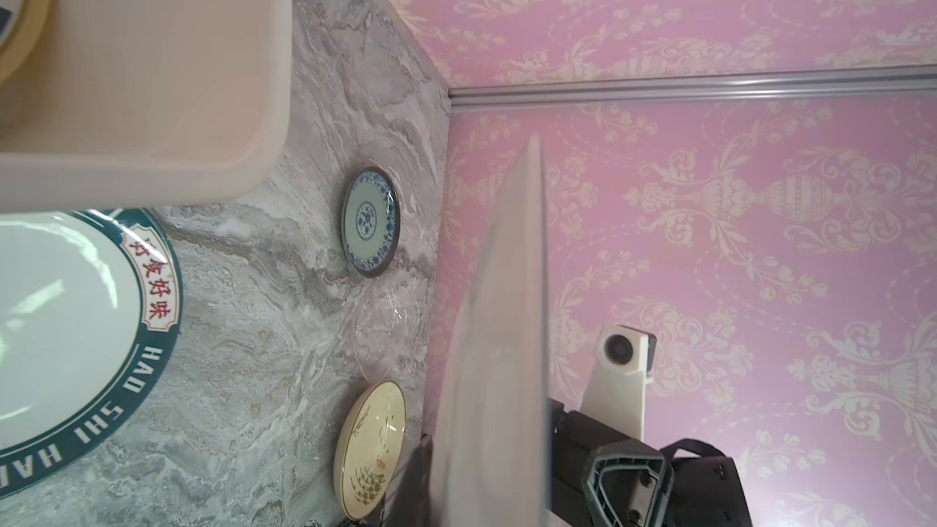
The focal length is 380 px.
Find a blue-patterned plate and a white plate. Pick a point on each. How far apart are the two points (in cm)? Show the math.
Blue-patterned plate: pixel (370, 210), depth ~ 57.0 cm
White plate: pixel (47, 298), depth ~ 23.9 cm
Difference across the image ~ 15.1 cm
Depth difference = 57.0 - 23.9 = 33.1 cm
Total distance = sqrt(difference across the image**2 + depth difference**2) = sqrt(15.1**2 + 33.1**2) = 36.4 cm
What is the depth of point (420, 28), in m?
0.68
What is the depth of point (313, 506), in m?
0.07
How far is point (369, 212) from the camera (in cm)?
57.0
